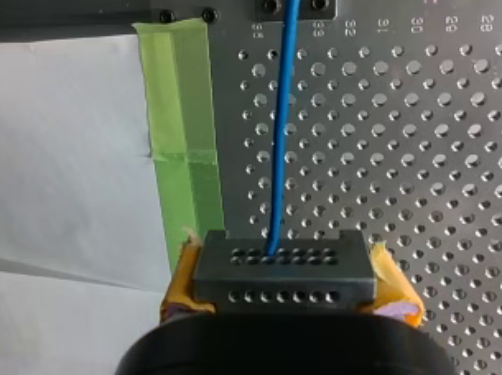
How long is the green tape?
15.4 cm
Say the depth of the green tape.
33.9 cm
